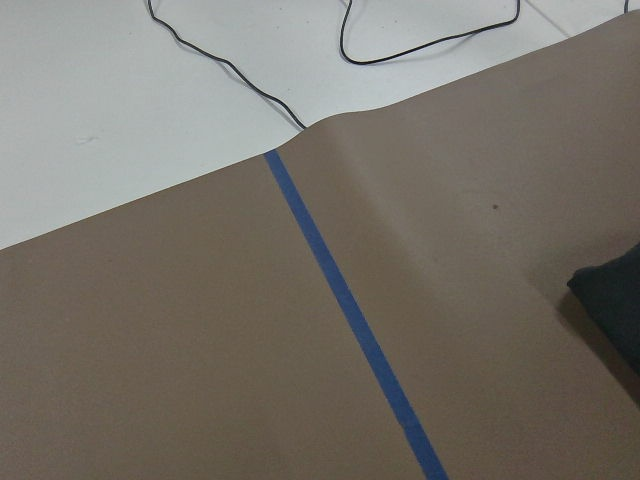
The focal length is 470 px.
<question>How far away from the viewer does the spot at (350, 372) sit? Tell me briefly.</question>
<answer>Roughly 26.7 cm from the viewpoint.</answer>
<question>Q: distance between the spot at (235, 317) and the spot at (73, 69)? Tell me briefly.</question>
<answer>approx 46.4 cm</answer>
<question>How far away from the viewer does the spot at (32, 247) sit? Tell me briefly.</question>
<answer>32.1 cm or so.</answer>
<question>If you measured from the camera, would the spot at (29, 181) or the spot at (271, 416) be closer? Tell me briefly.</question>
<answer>Pretty sure it's the spot at (271, 416).</answer>
